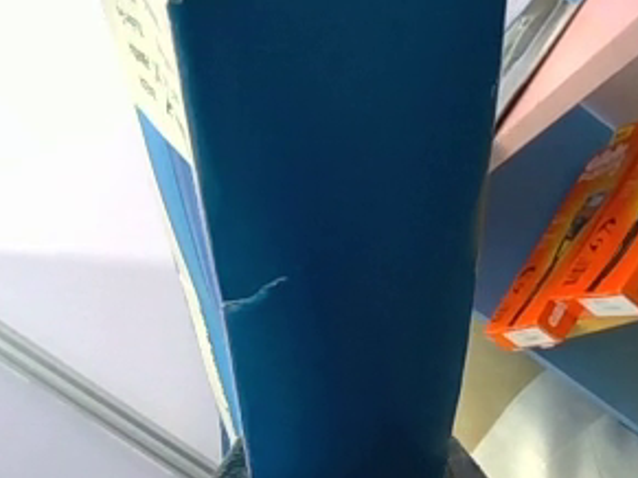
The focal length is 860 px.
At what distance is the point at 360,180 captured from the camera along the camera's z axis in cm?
8.0

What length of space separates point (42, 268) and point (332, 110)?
1.018m

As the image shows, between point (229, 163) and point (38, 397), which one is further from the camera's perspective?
point (38, 397)

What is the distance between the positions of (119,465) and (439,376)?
106.8 centimetres

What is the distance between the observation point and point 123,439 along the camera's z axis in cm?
111.3

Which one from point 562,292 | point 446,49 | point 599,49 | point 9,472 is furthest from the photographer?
point 9,472

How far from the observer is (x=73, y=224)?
3.246 feet

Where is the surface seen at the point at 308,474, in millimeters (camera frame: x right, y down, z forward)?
(-1, 27, 96)

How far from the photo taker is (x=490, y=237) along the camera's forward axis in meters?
0.675

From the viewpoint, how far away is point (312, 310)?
86 millimetres

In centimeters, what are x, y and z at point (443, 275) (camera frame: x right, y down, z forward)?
(1.3, 0.4, 8.8)

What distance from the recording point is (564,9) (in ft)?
1.518

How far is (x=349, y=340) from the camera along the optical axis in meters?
0.088

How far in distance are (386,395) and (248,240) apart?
0.080 ft

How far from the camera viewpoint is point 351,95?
76 mm

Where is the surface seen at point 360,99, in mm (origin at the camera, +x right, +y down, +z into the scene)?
(4, -12, 77)

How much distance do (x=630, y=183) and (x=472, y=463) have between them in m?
0.479

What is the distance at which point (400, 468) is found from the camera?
0.098m

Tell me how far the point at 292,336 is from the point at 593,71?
29.7cm

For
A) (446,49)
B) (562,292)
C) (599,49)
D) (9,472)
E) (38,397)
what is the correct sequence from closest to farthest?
(446,49)
(599,49)
(562,292)
(9,472)
(38,397)

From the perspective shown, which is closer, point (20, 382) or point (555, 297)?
point (555, 297)

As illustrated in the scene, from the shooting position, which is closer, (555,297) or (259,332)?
(259,332)
